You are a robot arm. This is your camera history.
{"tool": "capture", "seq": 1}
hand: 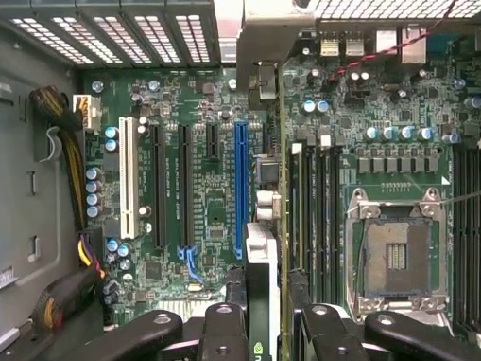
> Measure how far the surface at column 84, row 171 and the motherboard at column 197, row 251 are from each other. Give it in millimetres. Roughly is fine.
101mm
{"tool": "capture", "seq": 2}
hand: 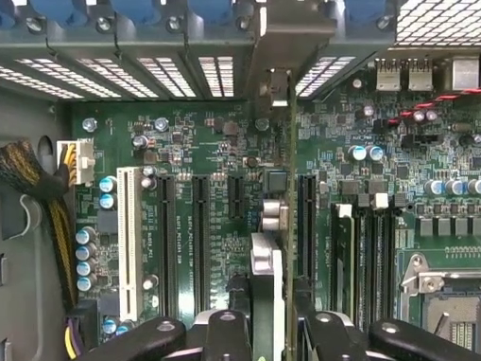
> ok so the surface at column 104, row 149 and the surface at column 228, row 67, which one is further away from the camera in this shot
the surface at column 104, row 149
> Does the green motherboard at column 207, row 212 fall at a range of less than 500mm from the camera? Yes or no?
yes
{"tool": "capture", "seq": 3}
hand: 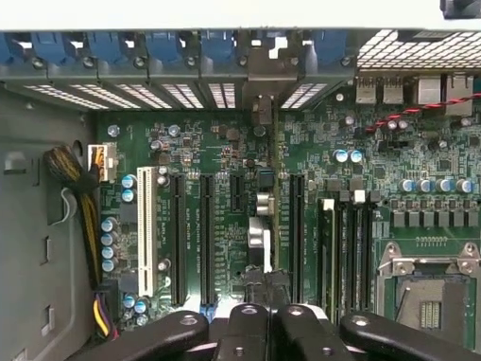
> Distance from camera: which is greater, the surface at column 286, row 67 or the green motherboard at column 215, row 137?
the green motherboard at column 215, row 137
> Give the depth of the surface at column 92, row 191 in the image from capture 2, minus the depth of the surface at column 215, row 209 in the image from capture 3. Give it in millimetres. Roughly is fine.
-42mm
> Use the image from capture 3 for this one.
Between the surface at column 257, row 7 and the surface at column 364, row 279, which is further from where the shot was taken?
the surface at column 364, row 279
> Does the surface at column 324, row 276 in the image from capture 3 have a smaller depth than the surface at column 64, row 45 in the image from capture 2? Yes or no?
no
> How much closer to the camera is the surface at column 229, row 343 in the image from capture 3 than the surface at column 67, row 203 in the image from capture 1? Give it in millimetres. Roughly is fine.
170mm
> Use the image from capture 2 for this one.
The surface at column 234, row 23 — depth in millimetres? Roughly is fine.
106mm
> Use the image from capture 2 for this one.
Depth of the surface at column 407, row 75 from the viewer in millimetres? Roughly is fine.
202mm
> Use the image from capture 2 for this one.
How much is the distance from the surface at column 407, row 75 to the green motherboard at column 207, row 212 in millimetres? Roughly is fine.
136mm
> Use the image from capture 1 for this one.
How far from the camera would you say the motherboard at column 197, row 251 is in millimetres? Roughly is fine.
277mm
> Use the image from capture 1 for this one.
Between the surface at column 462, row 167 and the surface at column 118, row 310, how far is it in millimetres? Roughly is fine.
277mm
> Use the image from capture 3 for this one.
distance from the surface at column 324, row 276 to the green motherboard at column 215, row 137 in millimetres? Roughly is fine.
121mm
